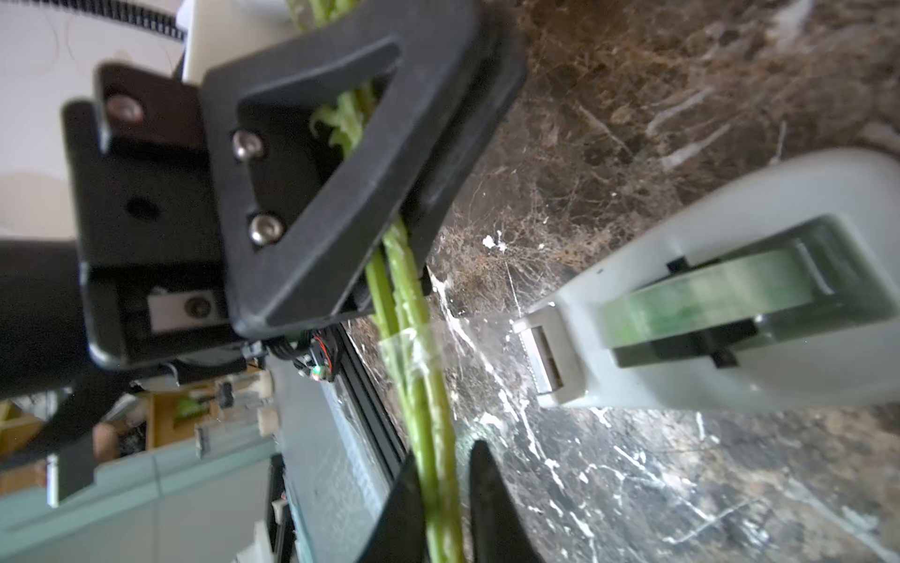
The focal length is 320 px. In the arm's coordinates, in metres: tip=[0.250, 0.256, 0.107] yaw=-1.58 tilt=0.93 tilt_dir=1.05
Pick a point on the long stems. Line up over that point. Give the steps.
Long stems: pixel (423, 414)
Where the gripper would land: (599, 381)
Error right in the image ~ 0.009 m, ignoring height (the point only appears left of the landing spot because of the viewpoint)
Error up in the image ~ 0.021 m, ignoring height (the point only appears below the landing spot because of the viewpoint)
Image right, in the arm's axes = (cos(yaw), sin(yaw)) = (cos(-1.58), sin(-1.58)) = (-0.009, -1.000)
Image up, in the arm's axes = (-sin(yaw), cos(yaw)) = (1.000, -0.009)
Move = error right * image right + error up * image up = 0.009 * (-0.009, -1.000) + 0.021 * (1.000, -0.009) = (0.021, -0.009) m
Goal = tip + move = (0.250, 0.256) + (0.021, -0.009) = (0.271, 0.247) m
Distance to move = sqrt(0.021**2 + (-0.009)**2) = 0.023 m
Already lined up (within 0.02 m)? 0.023 >= 0.02, so no
